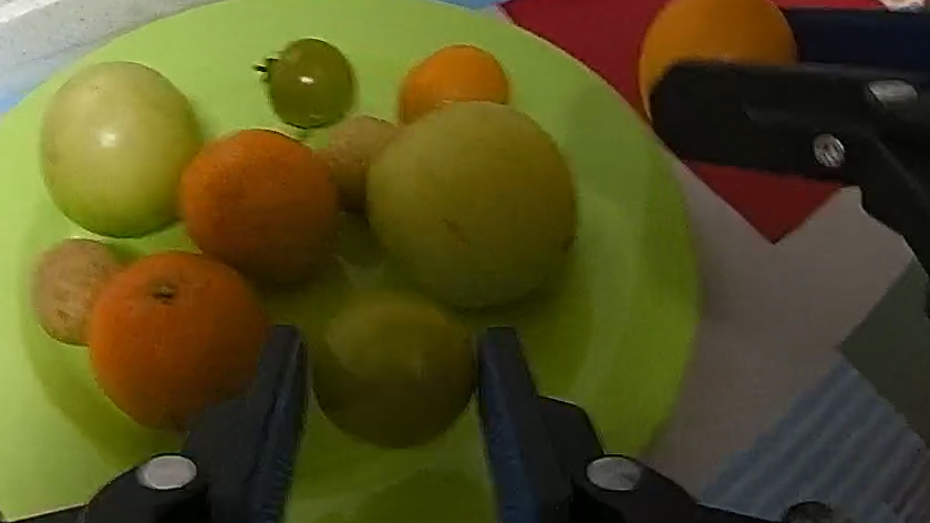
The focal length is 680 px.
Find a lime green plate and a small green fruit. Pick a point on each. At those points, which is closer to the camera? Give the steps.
Lime green plate: pixel (632, 341), depth ≈ 14.9 cm
Small green fruit: pixel (392, 363), depth ≈ 10.8 cm
Depths: 10.8 < 14.9
Closer: small green fruit
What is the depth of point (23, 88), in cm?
23.3
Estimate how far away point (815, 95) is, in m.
0.090
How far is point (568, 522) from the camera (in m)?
0.072
